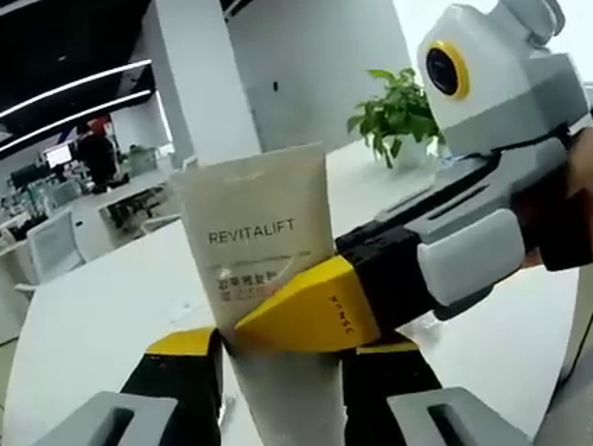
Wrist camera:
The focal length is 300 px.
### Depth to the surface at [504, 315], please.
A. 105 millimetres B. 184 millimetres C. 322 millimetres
C. 322 millimetres

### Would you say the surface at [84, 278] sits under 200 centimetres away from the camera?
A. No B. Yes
B. Yes

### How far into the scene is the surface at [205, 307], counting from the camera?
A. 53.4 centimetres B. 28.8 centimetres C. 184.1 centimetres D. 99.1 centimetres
A. 53.4 centimetres

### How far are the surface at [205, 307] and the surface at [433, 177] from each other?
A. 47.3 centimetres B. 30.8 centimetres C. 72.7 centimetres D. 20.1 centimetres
C. 72.7 centimetres

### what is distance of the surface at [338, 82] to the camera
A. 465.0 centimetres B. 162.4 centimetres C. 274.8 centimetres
C. 274.8 centimetres

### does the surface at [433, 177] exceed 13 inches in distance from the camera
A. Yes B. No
A. Yes

